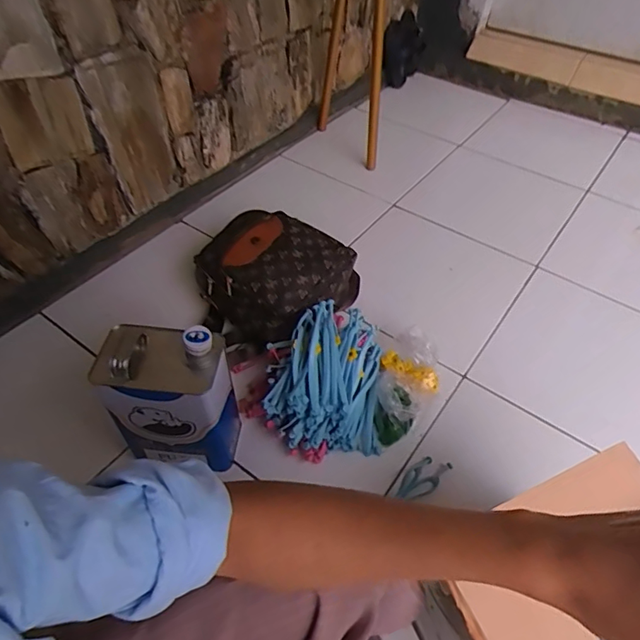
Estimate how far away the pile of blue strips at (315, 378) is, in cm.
85.8
